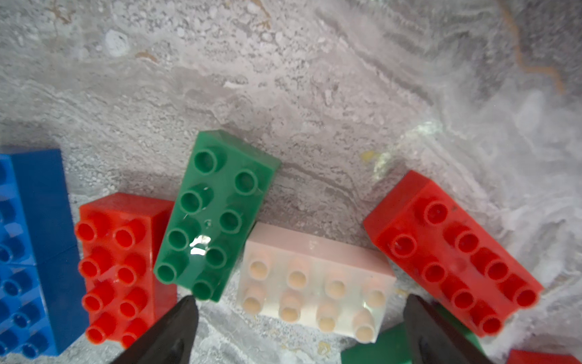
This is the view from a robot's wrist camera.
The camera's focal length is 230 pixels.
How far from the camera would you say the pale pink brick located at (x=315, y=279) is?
9.5 centimetres or so.
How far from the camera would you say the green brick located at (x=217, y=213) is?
9.2 centimetres or so.
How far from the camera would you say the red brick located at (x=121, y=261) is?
10.2 centimetres or so.
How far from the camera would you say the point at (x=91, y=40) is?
10.1 centimetres or so.
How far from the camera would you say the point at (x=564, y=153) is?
9.2 centimetres or so.
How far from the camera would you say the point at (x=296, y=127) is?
10.1 centimetres or so.
